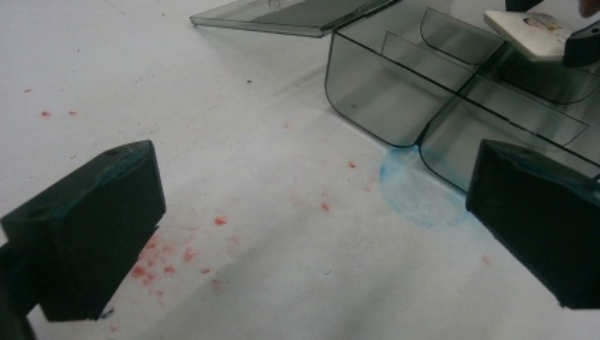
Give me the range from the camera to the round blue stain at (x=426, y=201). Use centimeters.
Approximately 14.6cm
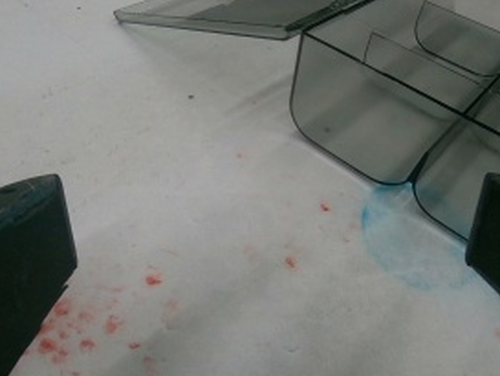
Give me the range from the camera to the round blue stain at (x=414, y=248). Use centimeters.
Approximately 14.6cm
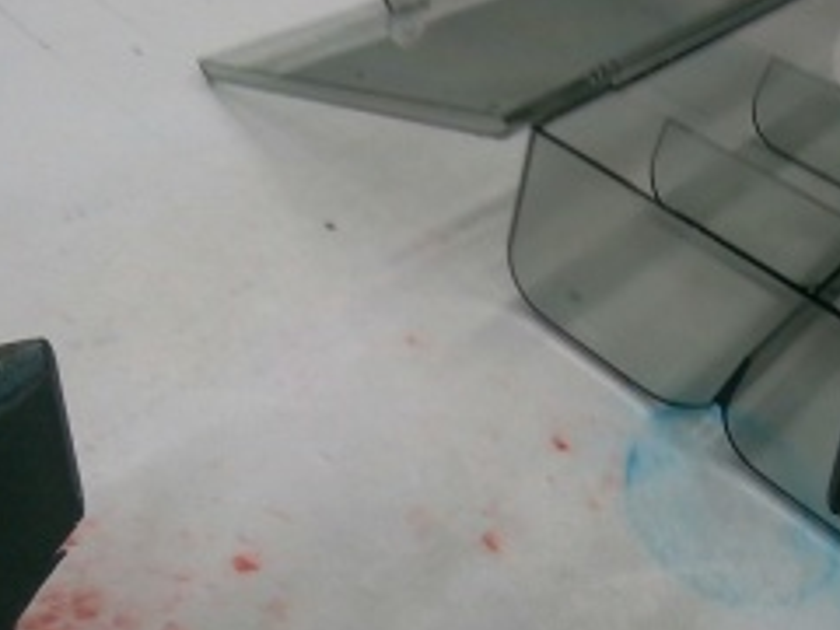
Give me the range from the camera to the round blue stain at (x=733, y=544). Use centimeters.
Approximately 15.1cm
